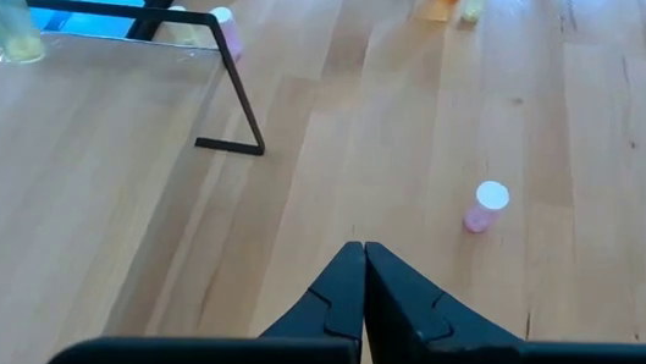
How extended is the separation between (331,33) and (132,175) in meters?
0.348

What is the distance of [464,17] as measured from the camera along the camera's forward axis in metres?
0.514

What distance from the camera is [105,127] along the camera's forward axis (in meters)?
0.285

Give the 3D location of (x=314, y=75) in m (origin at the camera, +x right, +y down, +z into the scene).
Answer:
(-0.010, -0.130, 0.488)

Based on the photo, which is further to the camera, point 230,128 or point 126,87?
point 230,128

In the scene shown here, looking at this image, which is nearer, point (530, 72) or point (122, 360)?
point (122, 360)

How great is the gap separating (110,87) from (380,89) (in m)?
0.287

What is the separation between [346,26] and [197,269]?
0.358m

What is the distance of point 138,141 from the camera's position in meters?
0.277

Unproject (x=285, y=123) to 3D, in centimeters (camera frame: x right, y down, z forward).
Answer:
(-4.3, -6.6, 45.7)

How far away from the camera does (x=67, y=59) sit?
1.049 ft

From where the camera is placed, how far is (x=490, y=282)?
0.356 m

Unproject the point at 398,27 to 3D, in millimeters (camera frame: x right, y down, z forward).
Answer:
(98, -200, 517)

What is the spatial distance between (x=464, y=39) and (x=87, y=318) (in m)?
0.490

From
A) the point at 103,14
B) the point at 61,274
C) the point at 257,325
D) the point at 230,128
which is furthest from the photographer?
the point at 230,128

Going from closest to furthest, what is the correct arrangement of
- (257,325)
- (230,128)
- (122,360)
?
1. (122,360)
2. (257,325)
3. (230,128)

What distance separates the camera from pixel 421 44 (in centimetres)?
50.0

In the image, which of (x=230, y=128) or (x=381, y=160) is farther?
(x=230, y=128)

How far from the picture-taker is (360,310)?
67 millimetres

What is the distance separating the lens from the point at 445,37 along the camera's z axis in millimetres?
504

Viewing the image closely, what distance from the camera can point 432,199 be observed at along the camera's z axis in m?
0.399

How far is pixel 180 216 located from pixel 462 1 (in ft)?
1.482

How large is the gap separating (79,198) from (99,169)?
0.076 ft
